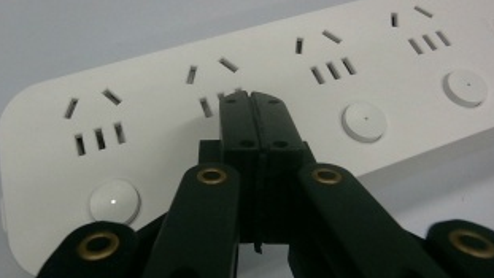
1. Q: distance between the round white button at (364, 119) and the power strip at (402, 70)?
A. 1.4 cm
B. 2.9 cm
B. 2.9 cm
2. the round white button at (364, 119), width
1.4 cm.
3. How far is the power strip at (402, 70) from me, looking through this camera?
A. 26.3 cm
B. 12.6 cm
B. 12.6 cm
